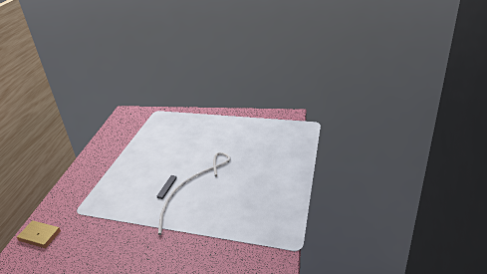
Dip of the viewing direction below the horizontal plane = 35°
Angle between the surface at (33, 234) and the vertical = 90°
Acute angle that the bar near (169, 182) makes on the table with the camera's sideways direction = 72°
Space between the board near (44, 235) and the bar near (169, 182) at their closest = 183 millimeters
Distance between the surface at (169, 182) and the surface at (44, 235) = 244 millimeters
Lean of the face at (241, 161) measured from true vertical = 90°
